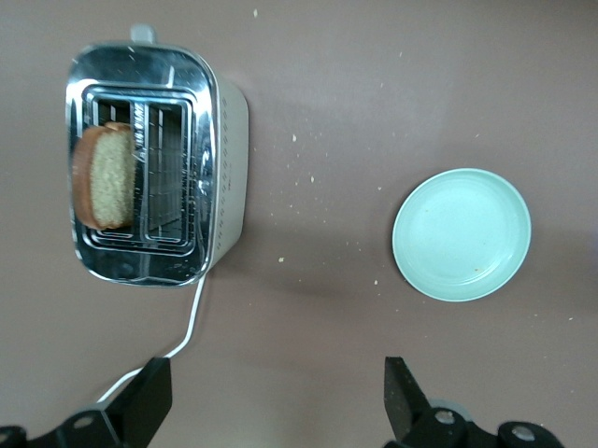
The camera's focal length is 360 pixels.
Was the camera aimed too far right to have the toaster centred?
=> Yes
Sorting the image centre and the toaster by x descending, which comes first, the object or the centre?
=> The centre
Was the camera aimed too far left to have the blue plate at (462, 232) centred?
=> Yes
